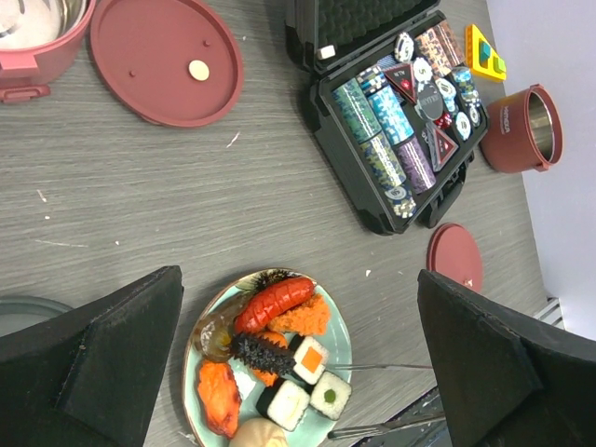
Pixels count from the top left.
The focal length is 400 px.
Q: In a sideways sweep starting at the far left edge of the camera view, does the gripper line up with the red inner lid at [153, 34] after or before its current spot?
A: before
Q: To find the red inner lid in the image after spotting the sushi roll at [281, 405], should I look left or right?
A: left
